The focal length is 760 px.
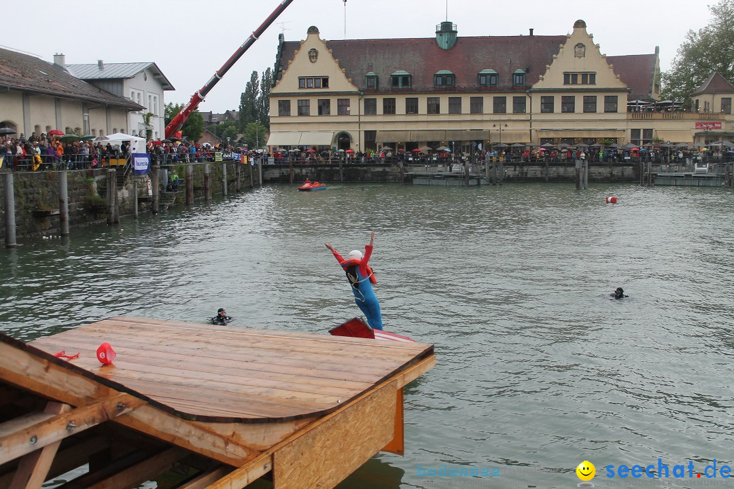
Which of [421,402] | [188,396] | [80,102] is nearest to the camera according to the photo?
[188,396]

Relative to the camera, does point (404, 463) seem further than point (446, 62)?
No

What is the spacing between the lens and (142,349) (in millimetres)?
9422

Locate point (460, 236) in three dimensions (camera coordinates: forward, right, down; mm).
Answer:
(30859, 3802, -346)

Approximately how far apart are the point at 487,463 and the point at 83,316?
35.4ft

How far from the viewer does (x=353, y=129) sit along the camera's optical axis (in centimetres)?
7750

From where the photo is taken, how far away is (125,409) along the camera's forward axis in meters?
5.49

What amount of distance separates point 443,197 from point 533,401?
39335 millimetres

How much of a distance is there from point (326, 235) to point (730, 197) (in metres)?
32.0

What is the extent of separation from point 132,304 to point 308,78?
6130cm

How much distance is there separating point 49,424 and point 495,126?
74583 mm

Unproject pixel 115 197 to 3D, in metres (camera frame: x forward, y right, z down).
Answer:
(34.12, -11.30, -2.09)

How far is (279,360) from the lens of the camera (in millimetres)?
8875

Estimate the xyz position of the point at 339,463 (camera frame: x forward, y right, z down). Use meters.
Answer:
(7.40, -0.27, 2.14)

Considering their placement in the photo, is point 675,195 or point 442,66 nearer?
point 675,195

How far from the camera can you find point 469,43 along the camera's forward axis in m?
79.6

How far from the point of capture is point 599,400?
12.1m

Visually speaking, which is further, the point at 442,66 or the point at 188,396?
the point at 442,66

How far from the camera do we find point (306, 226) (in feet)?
115

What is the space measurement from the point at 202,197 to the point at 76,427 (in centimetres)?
4626

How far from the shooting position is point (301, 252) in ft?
89.6

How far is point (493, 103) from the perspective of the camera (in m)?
76.6

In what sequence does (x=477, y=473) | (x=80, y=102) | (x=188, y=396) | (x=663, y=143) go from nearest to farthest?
(x=188, y=396)
(x=477, y=473)
(x=80, y=102)
(x=663, y=143)
